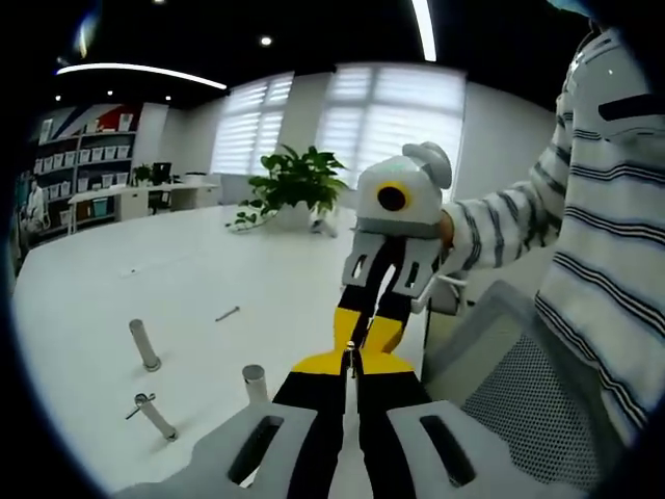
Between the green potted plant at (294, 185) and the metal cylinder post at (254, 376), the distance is 0.78 m.
